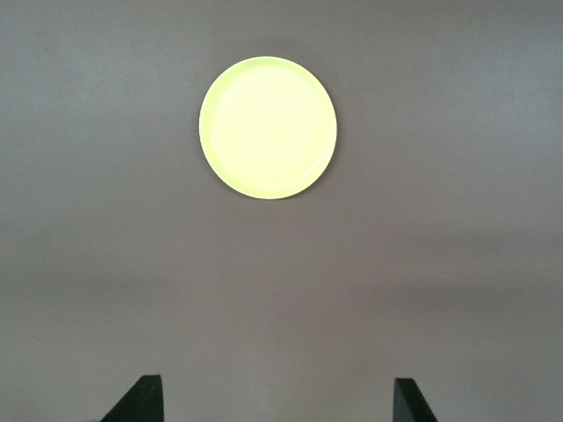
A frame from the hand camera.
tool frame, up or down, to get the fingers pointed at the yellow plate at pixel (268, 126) up
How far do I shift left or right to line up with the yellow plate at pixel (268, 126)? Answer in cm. left: 4.0 cm
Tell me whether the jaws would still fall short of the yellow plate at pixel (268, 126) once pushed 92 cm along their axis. nope
